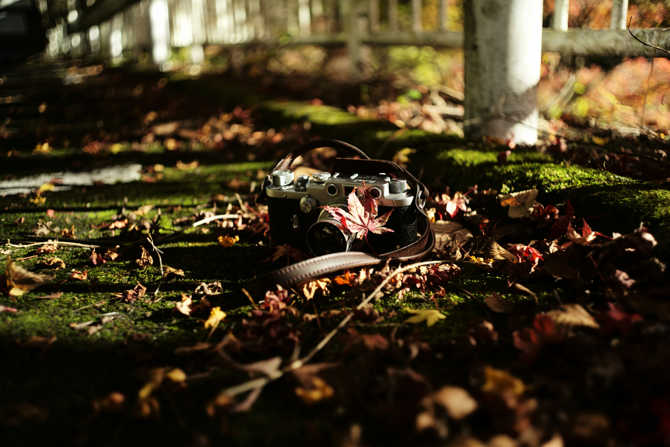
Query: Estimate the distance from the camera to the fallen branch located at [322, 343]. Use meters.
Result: Around 0.467 metres.
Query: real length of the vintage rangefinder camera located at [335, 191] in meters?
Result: 0.133 metres.
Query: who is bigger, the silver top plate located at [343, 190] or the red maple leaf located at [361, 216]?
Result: I think the silver top plate.
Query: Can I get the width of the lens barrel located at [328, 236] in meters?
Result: Probably around 0.041 metres.
